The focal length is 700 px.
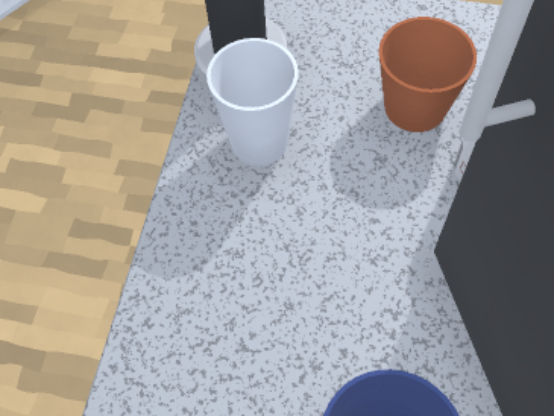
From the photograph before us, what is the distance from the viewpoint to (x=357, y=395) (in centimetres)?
46.4

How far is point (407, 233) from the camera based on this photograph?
1.905 ft

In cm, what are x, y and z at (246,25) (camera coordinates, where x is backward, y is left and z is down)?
(-57.8, 2.5, -15.3)

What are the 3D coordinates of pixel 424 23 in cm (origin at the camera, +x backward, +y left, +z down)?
(-59.2, -12.6, -15.7)

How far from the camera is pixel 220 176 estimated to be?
0.611 metres

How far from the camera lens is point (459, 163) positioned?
58.5cm

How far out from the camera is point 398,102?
0.588m

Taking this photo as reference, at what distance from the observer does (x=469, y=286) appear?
50.5 cm

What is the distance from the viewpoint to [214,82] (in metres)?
0.552

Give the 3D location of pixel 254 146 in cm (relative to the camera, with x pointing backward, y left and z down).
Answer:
(-57.9, 1.9, -5.1)

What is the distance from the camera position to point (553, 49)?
0.311 meters

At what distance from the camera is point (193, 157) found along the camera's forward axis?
622 mm
